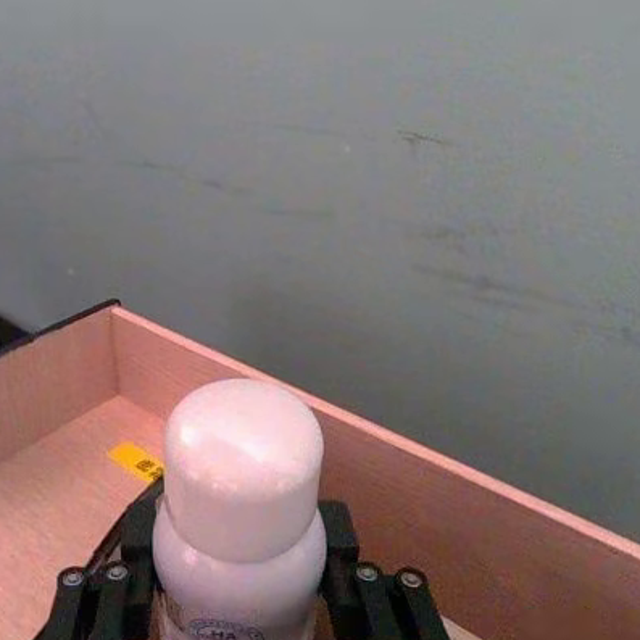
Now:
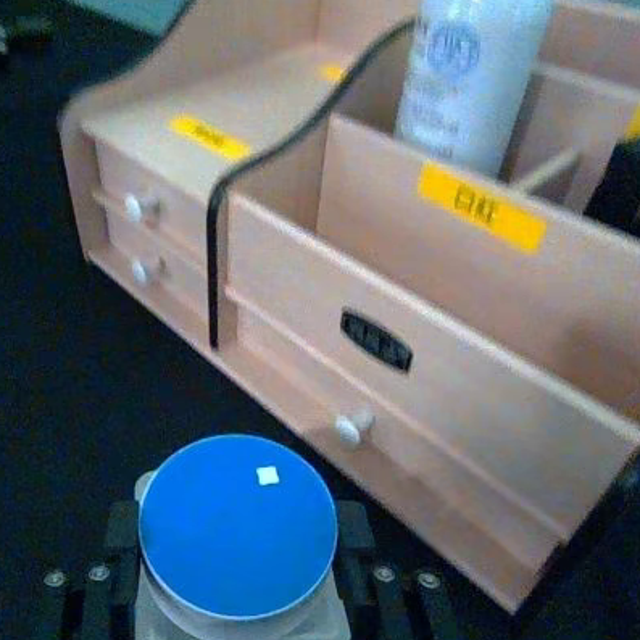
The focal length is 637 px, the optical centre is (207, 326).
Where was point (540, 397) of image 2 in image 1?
out of view
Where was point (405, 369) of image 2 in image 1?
out of view
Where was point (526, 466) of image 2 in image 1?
out of view
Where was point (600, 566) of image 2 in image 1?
out of view
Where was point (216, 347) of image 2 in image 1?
out of view
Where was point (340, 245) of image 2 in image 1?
out of view
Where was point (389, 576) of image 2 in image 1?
on the gripper
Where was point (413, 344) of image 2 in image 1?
out of view
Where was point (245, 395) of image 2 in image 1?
out of view
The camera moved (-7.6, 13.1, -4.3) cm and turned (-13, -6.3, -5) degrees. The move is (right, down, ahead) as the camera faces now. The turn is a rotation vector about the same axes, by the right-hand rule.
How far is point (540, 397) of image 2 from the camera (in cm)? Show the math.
Same point in image 1: out of view, so can't triangulate
Depth ≈ 17.6 cm
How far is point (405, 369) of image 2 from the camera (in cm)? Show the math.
Same point in image 1: out of view, so can't triangulate
Depth ≈ 21.3 cm
